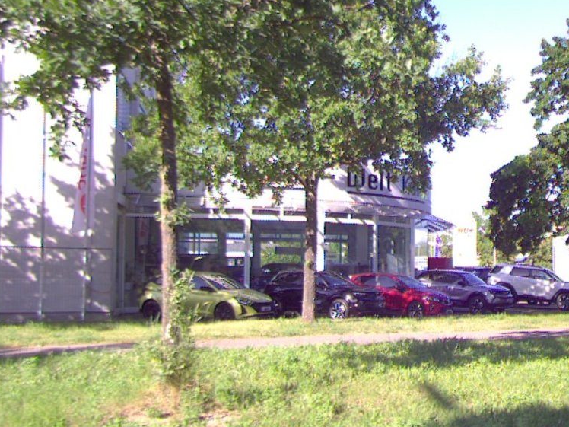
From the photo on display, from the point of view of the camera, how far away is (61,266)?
2431 cm

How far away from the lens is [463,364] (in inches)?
406

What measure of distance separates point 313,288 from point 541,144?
8.76 meters

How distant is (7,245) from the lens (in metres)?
24.3

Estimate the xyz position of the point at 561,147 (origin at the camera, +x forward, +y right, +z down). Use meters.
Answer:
(21.75, 8.35, -2.00)

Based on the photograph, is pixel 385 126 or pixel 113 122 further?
pixel 113 122

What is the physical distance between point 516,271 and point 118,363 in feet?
77.3

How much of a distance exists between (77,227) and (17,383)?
1242 centimetres

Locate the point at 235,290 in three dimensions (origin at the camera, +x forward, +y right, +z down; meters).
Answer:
(22.49, -1.31, 2.13)

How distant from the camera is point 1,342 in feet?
49.5

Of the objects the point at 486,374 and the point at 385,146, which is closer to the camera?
the point at 486,374

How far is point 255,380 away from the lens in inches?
379

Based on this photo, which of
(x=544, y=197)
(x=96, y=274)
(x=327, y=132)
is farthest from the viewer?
(x=96, y=274)

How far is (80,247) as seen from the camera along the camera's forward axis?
24.4m

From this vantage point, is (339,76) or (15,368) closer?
(339,76)

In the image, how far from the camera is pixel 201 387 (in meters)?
7.63

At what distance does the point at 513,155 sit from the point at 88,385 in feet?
53.2

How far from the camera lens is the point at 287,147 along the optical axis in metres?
16.9

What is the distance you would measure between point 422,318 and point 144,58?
1467 centimetres

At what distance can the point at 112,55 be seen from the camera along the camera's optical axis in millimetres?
6785

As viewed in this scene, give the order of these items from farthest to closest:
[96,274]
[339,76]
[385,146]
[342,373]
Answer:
[96,274] → [385,146] → [342,373] → [339,76]

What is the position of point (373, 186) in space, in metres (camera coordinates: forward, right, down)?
(28.86, 3.40, -1.03)

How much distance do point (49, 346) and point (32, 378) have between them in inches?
194
